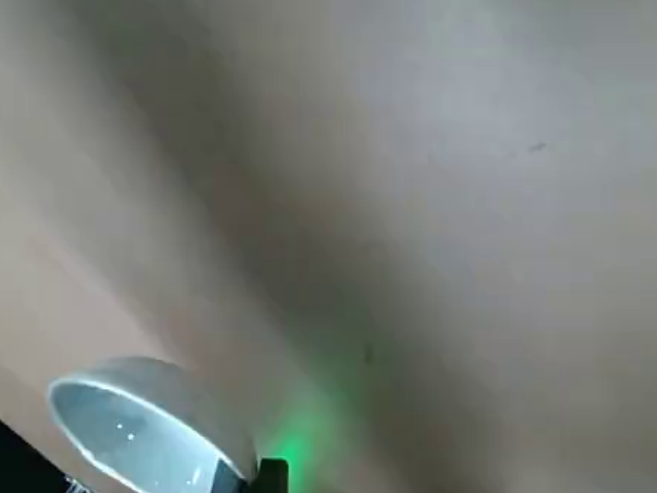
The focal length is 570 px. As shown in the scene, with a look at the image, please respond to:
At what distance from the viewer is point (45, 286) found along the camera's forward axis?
55.7 centimetres

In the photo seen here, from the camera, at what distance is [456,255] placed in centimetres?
31.2

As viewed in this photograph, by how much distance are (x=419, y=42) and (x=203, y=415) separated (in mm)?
177

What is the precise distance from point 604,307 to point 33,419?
3.212 ft

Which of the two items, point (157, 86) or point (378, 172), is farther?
point (157, 86)

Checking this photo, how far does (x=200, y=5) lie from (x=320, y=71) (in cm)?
6.6

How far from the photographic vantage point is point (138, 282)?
18.65 inches

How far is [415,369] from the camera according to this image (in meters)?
0.394

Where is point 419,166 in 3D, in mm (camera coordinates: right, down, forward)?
(43, -38, 284)

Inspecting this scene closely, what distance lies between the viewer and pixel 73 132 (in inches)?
14.82

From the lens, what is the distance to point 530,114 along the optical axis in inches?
9.67

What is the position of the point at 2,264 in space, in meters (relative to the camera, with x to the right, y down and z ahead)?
(-0.336, 0.018, 0.565)

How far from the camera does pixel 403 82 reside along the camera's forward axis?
0.849 ft

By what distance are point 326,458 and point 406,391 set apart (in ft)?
0.583

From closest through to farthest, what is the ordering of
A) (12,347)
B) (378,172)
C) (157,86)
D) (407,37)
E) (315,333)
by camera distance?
(407,37) < (378,172) < (157,86) < (315,333) < (12,347)

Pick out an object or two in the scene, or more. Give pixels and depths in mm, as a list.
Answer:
- crucible [148,431]: 166 mm

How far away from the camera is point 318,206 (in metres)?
0.329

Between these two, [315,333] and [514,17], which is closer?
[514,17]
